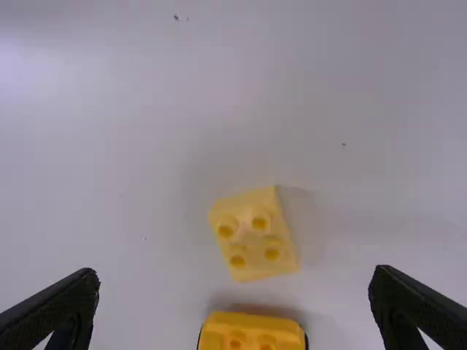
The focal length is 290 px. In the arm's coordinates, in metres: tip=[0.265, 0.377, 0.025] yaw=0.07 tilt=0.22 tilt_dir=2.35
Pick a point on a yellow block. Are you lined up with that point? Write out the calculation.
Yellow block: pixel (246, 222)
Spot straight below the gripper: (248, 232)
Offset right in the picture ≈ -0.001 m
Offset up in the picture ≈ 0.005 m
Picture right, in the arm's axes = (cos(yaw), sin(yaw)) = (cos(0.07), sin(0.07)) = (0.998, 0.070)
Picture up, in the arm's axes = (-sin(yaw), cos(yaw)) = (-0.070, 0.998)
Move = offset right × picture right + offset up × picture up = -0.001 × (0.998, 0.070) + 0.005 × (-0.070, 0.998) = (-0.001, 0.005) m
Target = tip + move = (0.265, 0.377) + (-0.001, 0.005) = (0.264, 0.382) m
Distance to move = √((-0.001)² + 0.005²) = 0.005 m
Lined up (within 0.02 m)? 0.005 < 0.02, so yes
